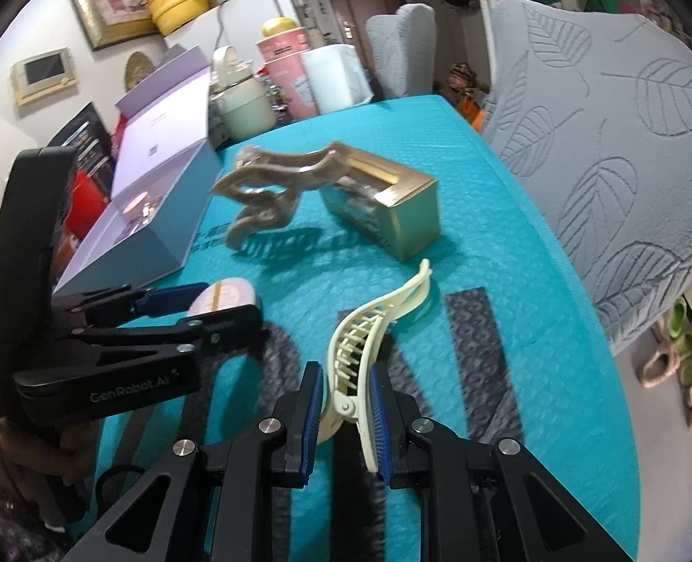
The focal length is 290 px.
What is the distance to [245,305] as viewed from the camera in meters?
0.15

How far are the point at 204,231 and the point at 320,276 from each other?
168 millimetres

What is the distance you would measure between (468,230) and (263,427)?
16.5 cm

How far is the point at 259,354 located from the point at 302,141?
29.7 cm

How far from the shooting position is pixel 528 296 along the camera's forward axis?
132 mm

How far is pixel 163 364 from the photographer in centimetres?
8.7

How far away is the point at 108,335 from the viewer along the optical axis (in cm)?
9.1

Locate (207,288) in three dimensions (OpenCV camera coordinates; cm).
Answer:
(-9.3, 0.4, 17.8)

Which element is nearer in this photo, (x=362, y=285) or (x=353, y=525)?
(x=353, y=525)

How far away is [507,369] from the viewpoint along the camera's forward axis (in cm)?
11.4

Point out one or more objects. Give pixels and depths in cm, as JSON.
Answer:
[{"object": "pale yellow hair clip", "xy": [375, 335], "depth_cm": 13.1}]

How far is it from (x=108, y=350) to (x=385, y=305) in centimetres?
12.8

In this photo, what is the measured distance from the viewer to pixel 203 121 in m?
0.35

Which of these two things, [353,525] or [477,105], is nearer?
[353,525]

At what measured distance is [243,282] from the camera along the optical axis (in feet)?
0.58

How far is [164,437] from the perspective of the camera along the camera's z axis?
135 millimetres

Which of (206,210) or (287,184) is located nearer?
(287,184)

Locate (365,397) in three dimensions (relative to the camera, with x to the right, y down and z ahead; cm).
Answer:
(0.8, 4.7, 10.9)
